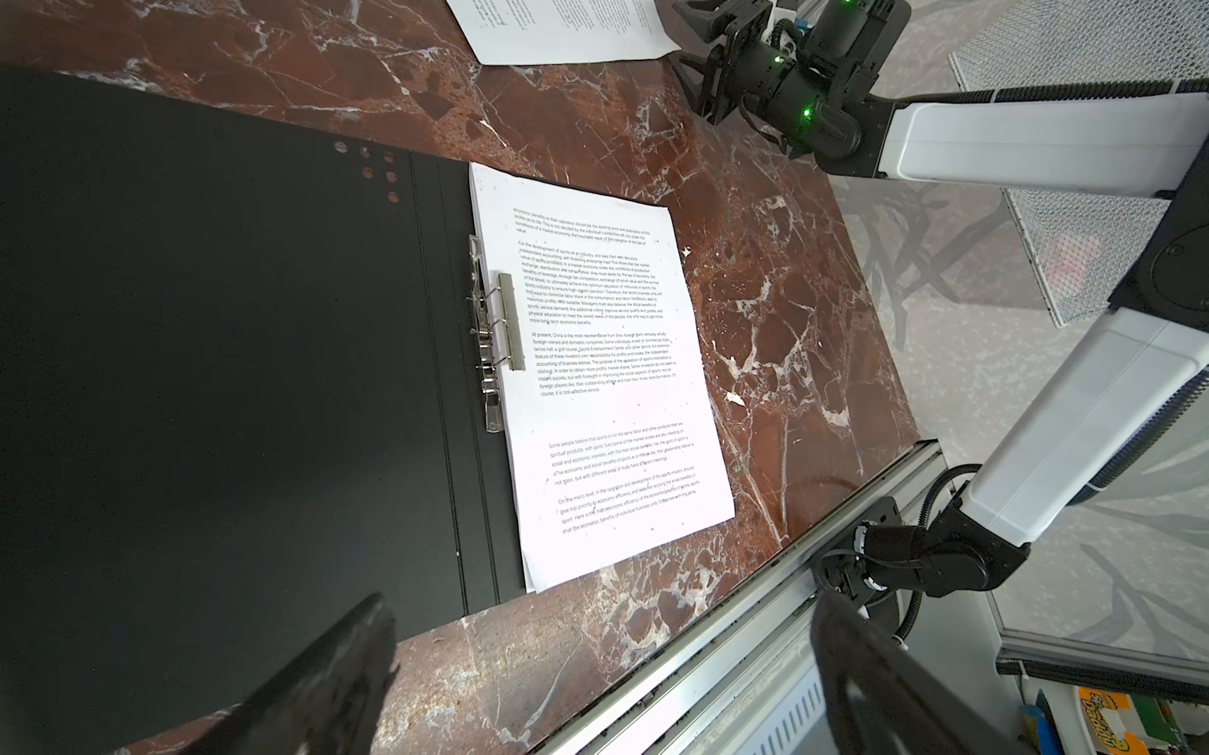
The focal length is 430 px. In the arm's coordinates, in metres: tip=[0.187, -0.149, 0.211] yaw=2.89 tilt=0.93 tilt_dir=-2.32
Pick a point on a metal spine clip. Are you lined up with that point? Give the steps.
Metal spine clip: at (480, 294)
Spot straight below the gripper: (418, 563)
Error right in the image ≈ 0.022 m
Error up in the image ≈ 0.173 m
Image right, in the arm's axes = (cos(yaw), sin(yaw)) = (cos(2.89), sin(2.89)) = (-0.969, 0.249)
Image up, in the arm's axes = (-sin(yaw), cos(yaw)) = (-0.249, -0.969)
Move = error right × image right + error up × image up = 0.022 × (-0.969, 0.249) + 0.173 × (-0.249, -0.969) = (-0.064, -0.162) m
New position = tip + move = (0.187, -0.149) + (-0.064, -0.162) = (0.123, -0.311) m
Length of the move = √((-0.064)² + (-0.162)²) = 0.174 m
Lined up (within 0.02 m)? 0.174 ≥ 0.02, so no
